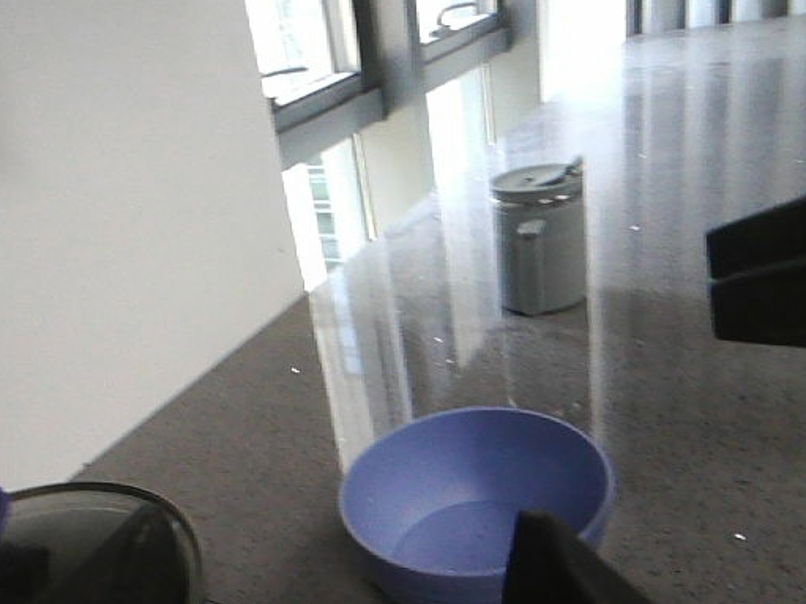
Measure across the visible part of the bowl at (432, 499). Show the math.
Physical size: about 14.4 cm
Edge pixels: (374, 583), (570, 424)
Size in the image = sqrt((570 - 374)^2 + (583 - 424)^2) = 252 px
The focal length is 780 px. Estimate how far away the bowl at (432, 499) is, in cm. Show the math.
Depth = focal length * physical size / size in the image = 780 * 14.4 / 252 = 44.6 cm
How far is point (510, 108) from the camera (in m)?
2.262
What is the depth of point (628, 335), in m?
0.666
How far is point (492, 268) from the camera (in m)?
0.849
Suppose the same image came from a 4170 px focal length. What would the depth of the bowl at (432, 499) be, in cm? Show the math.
Depth = focal length * physical size / size in the image = 4170 * 14.4 / 252 = 238.3 cm
